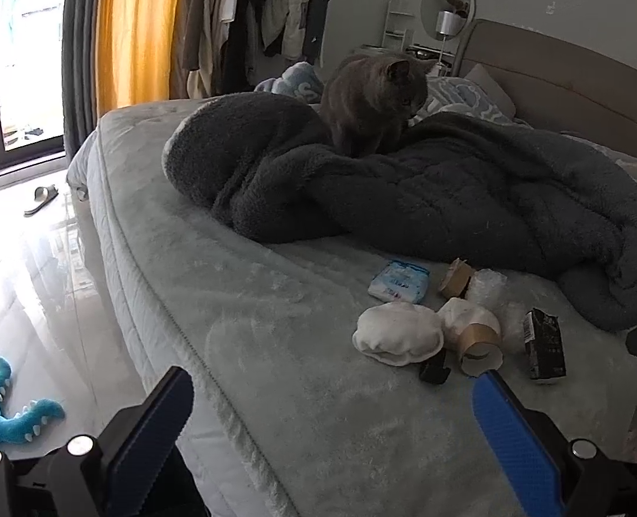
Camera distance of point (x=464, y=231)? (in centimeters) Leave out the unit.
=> 46.6
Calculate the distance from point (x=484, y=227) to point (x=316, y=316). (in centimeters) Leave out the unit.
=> 28.1
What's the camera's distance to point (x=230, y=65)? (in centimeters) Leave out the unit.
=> 164.6
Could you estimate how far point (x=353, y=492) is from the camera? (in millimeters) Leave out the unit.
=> 206
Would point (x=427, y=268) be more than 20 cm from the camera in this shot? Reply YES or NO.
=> YES.
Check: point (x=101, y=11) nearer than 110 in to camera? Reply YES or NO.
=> YES.
